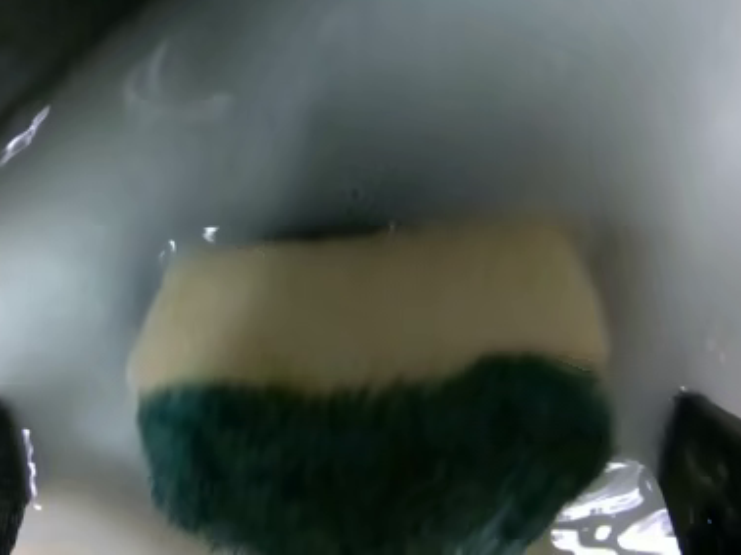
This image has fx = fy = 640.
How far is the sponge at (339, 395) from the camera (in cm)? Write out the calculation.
True size ≈ 5.0 cm
Opposite edges: (139, 406), (603, 381)
Apparent size = sqrt((603 - 139)^2 + (406 - 381)^2) = 465 px
Distance from the camera = focal length * true size / apparent size = 640 * 5.0 / 465 = 6.9 cm
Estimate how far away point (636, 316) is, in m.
0.09
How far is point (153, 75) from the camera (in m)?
0.08
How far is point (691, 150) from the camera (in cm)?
8.1
